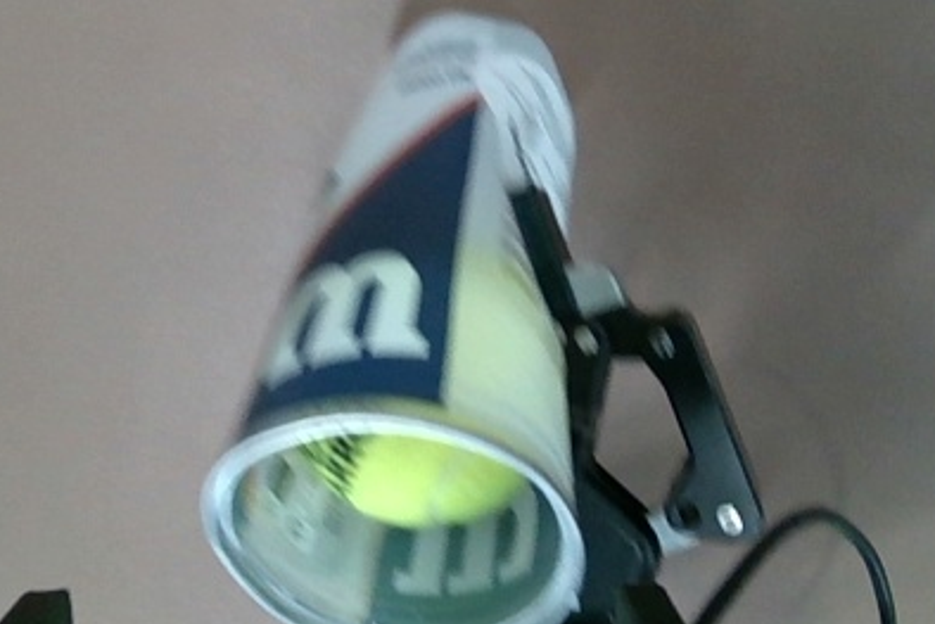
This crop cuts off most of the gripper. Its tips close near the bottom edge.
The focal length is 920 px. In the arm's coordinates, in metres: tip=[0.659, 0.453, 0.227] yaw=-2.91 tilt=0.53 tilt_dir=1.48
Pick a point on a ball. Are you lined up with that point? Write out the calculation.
Ball: at (397, 475)
Spot straight below the gripper: (392, 424)
Gap right in the image: about 0.001 m
Gap up in the image: about -0.018 m
Image right, in the arm's axes = (cos(yaw), sin(yaw)) = (cos(-2.91), sin(-2.91)) = (-0.973, -0.230)
Image up, in the arm's axes = (-sin(yaw), cos(yaw)) = (0.230, -0.973)
Move = gap right * image right + gap up * image up = 0.001 * (-0.973, -0.230) + (-0.018) * (0.230, -0.973) = (-0.005, 0.017) m
Target = tip + move = (0.659, 0.453) + (-0.005, 0.017) = (0.654, 0.470) m
Length of the move = sqrt((-0.005)^2 + 0.017^2) = 0.018 m
Lined up (within 0.02 m)? 0.018 < 0.02, so yes
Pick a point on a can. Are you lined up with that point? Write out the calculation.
Can: at (378, 312)
Spot straight below the gripper: (392, 424)
Gap right in the image: about -0.004 m
Gap up in the image: about 0.023 m
Image right, in the arm's axes = (cos(yaw), sin(yaw)) = (cos(-2.91), sin(-2.91)) = (-0.973, -0.230)
Image up, in the arm's axes = (-sin(yaw), cos(yaw)) = (0.230, -0.973)
Move = gap right * image right + gap up * image up = -0.004 * (-0.973, -0.230) + 0.023 * (0.230, -0.973) = (0.009, -0.021) m
Target = tip + move = (0.659, 0.453) + (0.009, -0.021) = (0.668, 0.432) m
Length of the move = sqrt(0.009^2 + (-0.021)^2) = 0.023 m
Lined up (within 0.02 m)? 0.023 >= 0.02, so no
